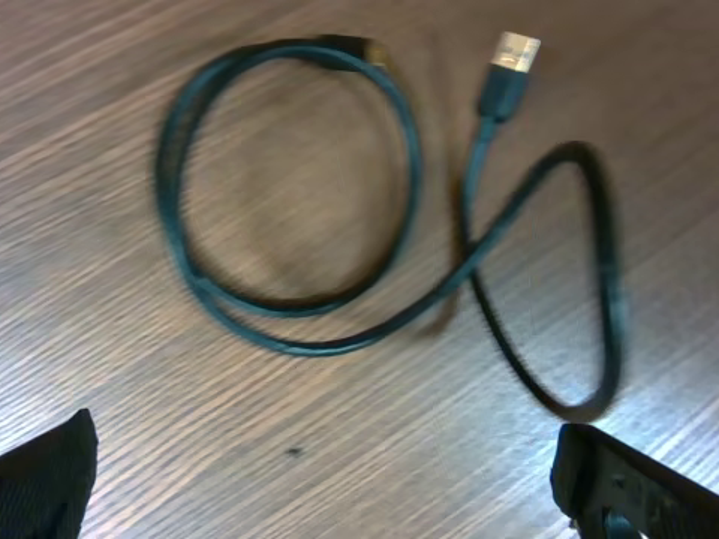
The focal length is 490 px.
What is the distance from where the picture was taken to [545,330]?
0.225 metres

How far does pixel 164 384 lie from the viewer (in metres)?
0.185

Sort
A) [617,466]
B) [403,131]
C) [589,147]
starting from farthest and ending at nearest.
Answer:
[589,147] → [403,131] → [617,466]

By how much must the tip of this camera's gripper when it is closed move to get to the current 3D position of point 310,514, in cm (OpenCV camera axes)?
(-1.5, 6.6, 10.4)

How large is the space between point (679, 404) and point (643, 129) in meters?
0.133

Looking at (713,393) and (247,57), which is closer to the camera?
(247,57)

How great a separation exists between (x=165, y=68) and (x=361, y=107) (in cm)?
8.1

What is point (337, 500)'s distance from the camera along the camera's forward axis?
0.660 feet

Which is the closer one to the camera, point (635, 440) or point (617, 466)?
point (617, 466)

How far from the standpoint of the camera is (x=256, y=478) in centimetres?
19.3

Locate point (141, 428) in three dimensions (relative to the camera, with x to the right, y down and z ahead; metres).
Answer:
(-0.085, 0.062, 0.183)

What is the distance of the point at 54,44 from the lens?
0.584 feet

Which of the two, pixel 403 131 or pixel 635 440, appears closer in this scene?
pixel 403 131

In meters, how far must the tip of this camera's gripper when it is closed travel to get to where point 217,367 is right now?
0.108

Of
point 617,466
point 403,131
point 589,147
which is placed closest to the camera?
point 617,466

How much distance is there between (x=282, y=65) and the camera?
0.198 meters

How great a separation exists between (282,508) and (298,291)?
0.089 m

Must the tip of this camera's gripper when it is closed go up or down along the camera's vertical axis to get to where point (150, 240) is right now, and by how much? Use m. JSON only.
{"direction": "up", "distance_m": 0.046}

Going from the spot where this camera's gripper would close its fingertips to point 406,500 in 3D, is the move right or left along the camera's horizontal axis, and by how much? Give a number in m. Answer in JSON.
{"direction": "right", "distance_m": 0.025}

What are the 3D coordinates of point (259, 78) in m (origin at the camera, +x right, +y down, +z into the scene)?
(-0.041, -0.078, 0.196)

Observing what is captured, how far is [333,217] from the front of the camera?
20.2 cm

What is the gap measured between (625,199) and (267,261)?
0.558ft

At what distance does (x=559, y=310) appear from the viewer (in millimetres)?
226

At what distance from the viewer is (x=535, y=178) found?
22.4 cm

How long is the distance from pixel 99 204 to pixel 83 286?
0.032 meters

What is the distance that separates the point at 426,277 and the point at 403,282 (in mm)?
10

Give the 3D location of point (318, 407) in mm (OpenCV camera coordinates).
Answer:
(-17, 57, 200)
